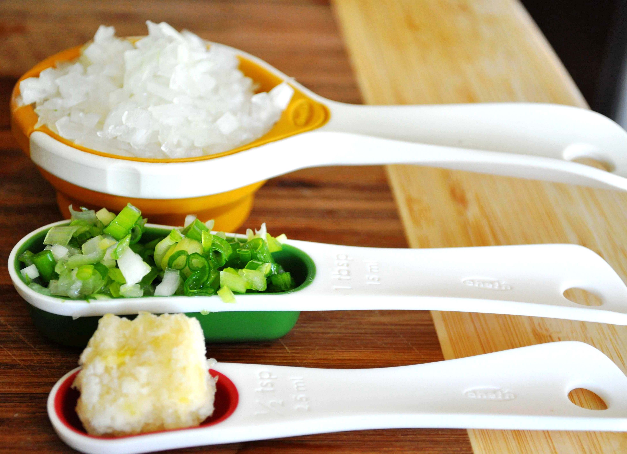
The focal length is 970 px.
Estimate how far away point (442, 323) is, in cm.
22.0
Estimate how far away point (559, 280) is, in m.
0.215
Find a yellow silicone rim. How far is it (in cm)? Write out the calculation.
Location: (264, 78)
Edge pixels: (10, 111), (329, 113)
Span in the image = √((329 − 10)² + (113 − 111)²) = 319 px
True span ≈ 7.8 cm
Depth = focal length × true span / span in the image = 970 × 7.8 / 319 = 23.7 cm
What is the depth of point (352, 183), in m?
0.266
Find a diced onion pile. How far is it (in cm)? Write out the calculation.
Location: (150, 260)
Edge pixels: (20, 256), (289, 273)
Span in the image = √((289 − 20)² + (273 − 256)²) = 270 px
True span ≈ 5.4 cm
Depth = focal length × true span / span in the image = 970 × 5.4 / 270 = 19.4 cm
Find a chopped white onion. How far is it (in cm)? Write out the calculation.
Location: (155, 96)
Edge pixels: (19, 87), (288, 102)
Span in the image = √((288 − 19)² + (102 − 87)²) = 269 px
True span ≈ 6.2 cm
Depth = focal length × true span / span in the image = 970 × 6.2 / 269 = 22.4 cm
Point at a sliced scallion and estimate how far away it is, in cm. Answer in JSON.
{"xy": [123, 222], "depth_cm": 19.8}
